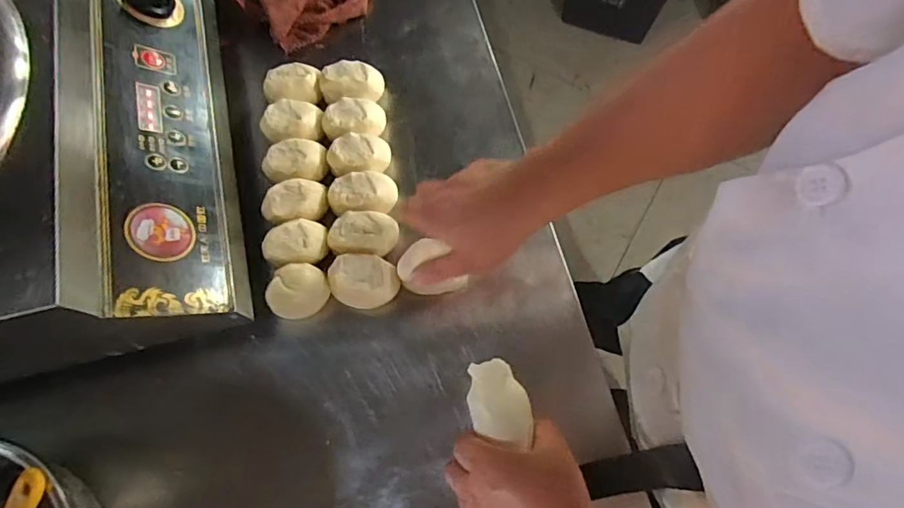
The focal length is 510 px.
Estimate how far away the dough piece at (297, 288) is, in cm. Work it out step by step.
Edges: (265, 292), (331, 292)
Real size ~ 6.7 cm
Size in pixels = 331 - 265 = 66 px
Distance from the camera = focal length * real size / size in pixels = 510 * 6.7 / 66 = 51.8 cm
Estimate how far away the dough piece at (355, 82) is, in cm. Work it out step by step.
Edges: (319, 82), (384, 79)
Real size ~ 7.7 cm
Size in pixels = sqrt((384 - 319)**2 + (82 - 79)**2) = 65 px
Distance from the camera = focal length * real size / size in pixels = 510 * 7.7 / 65 = 60.4 cm
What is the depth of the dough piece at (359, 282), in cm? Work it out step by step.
Edges: (328, 282), (400, 282)
Real size ~ 7.4 cm
Size in pixels = 400 - 328 = 72 px
Distance from the camera = focal length * real size / size in pixels = 510 * 7.4 / 72 = 52.4 cm
